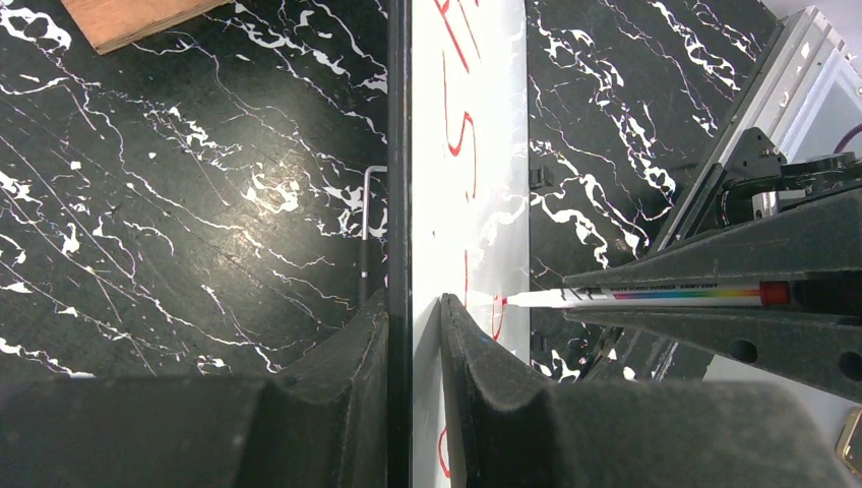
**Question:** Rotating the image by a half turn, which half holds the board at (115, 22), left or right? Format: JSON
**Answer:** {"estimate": "right"}

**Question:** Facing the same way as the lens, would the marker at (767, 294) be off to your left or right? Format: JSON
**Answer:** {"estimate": "right"}

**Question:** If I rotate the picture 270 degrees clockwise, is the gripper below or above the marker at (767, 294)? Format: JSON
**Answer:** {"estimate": "below"}

